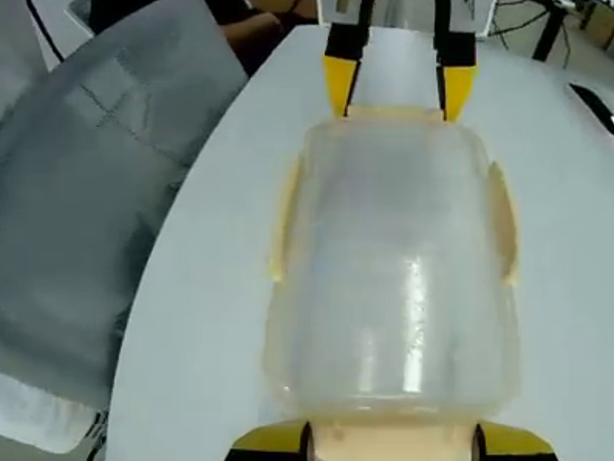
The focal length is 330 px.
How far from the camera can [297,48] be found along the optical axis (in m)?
0.483

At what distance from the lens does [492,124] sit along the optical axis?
33.4cm

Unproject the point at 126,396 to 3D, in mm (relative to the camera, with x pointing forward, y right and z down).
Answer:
(202, -148, 116)

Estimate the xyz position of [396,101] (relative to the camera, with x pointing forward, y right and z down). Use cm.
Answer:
(36.5, 9.9, -15.9)

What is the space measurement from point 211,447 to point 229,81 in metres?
0.425

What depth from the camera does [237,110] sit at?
1.256 feet

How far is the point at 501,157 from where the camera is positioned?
0.984ft

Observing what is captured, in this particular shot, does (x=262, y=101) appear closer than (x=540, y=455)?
No

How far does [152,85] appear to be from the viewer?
32.3 cm

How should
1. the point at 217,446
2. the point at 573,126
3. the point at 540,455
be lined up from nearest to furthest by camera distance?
the point at 540,455, the point at 217,446, the point at 573,126

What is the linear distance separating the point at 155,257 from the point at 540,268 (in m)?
0.332

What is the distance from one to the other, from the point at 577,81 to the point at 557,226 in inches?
18.18

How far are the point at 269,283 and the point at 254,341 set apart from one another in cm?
4.4

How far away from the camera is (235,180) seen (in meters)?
0.309

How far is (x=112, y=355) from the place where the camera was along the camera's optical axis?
232mm

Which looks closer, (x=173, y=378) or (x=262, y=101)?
(x=173, y=378)

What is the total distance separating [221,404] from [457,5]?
0.287 meters

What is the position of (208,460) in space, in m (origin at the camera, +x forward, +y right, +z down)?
(0.173, -0.076, 0.145)

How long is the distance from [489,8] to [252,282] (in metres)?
0.243

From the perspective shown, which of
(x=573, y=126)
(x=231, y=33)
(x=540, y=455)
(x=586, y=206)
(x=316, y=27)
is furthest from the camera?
(x=231, y=33)

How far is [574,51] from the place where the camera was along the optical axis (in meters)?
2.397

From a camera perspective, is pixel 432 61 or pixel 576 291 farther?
pixel 432 61

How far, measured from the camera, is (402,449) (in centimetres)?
9.6
